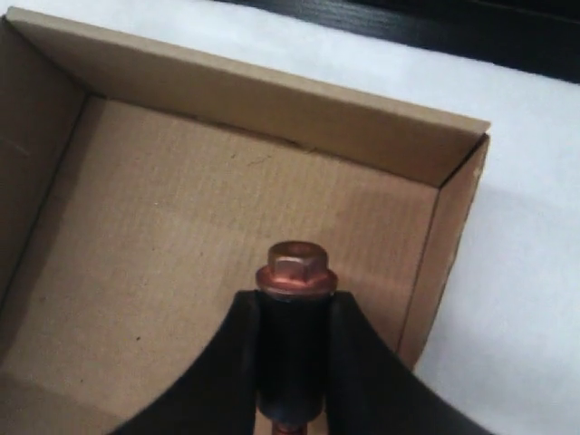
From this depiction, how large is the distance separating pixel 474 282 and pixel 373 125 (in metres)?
0.07

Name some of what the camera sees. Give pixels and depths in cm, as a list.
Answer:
- cardboard box (255,101): 14.3 cm

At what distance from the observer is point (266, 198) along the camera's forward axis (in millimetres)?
169

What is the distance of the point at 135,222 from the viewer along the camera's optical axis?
172 millimetres

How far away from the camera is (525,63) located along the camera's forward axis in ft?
0.57

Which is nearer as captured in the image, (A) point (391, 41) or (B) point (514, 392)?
(B) point (514, 392)

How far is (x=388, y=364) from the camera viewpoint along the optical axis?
83 millimetres

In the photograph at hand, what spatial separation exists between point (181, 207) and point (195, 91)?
0.153 ft

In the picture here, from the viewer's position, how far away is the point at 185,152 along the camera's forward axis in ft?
0.58

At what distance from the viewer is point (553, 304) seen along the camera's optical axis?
0.15m

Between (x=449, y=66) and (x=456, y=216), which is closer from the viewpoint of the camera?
(x=456, y=216)

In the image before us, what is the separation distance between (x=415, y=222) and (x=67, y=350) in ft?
0.45

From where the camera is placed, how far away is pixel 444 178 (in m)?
0.15

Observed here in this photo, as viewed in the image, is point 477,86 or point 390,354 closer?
point 390,354

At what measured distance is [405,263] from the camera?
0.518 feet

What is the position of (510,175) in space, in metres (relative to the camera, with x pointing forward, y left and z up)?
(0.164, -0.080, 0.008)

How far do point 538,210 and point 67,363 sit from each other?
18.0 centimetres

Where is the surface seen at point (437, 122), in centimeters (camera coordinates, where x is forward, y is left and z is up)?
(11.9, -3.9, 2.0)
